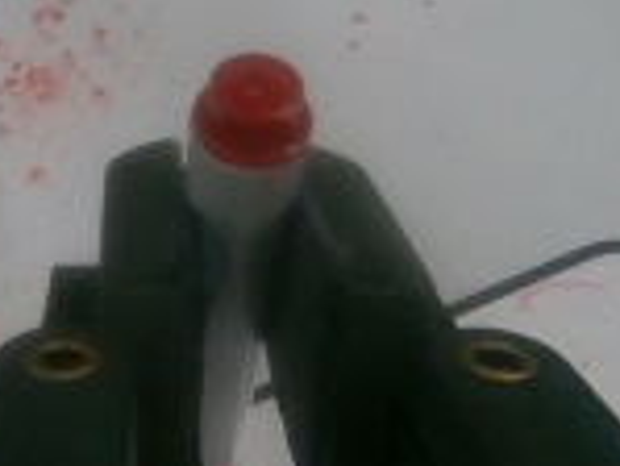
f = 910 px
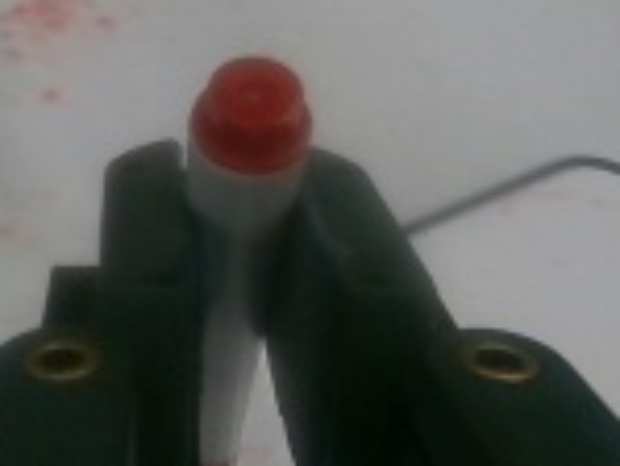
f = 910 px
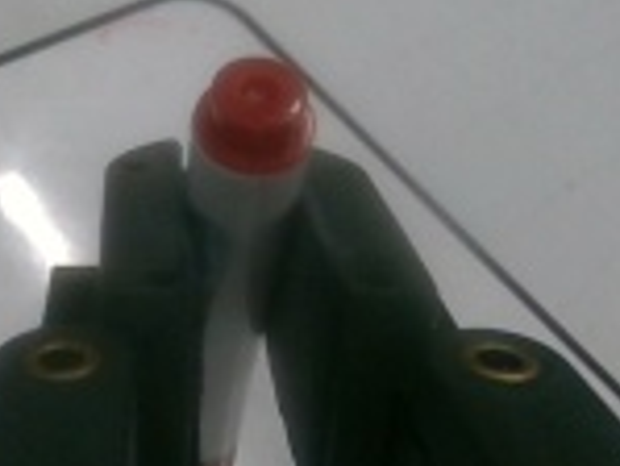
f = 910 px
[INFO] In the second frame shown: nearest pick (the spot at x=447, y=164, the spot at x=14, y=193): the spot at x=14, y=193
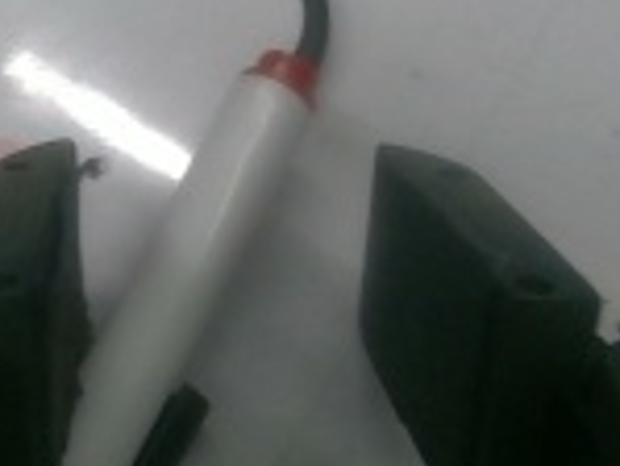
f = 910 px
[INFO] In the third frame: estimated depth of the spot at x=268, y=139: 87 millimeters
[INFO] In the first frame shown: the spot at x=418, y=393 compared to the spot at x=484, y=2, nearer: the spot at x=418, y=393
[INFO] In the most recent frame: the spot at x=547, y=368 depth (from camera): 77 millimeters
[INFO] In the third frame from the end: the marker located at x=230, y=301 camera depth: 100 millimeters
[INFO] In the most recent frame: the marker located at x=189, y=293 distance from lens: 105 millimeters
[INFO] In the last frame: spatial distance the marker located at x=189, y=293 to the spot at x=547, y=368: 43 millimeters
